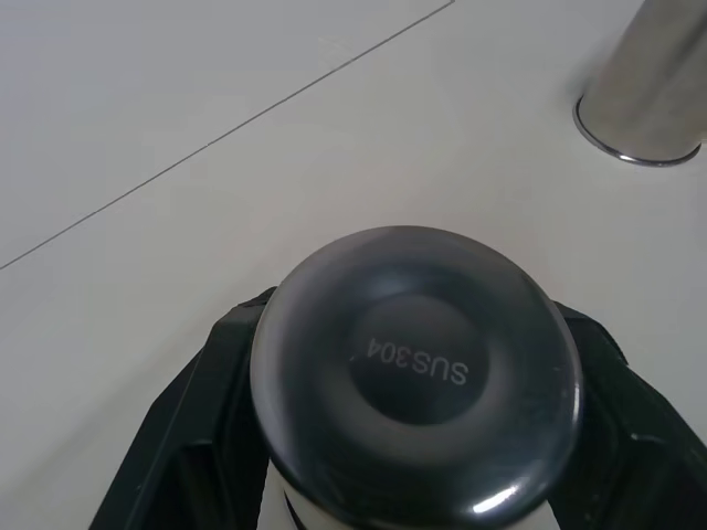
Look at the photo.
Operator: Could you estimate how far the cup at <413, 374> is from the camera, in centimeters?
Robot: 6.1 cm
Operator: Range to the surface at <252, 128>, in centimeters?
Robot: 21.6 cm
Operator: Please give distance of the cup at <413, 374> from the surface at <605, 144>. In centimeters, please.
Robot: 20.8 cm
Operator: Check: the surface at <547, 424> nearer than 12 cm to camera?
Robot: yes
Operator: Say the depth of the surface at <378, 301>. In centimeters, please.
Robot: 6.6 cm
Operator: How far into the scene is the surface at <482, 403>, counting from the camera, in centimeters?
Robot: 6.0 cm
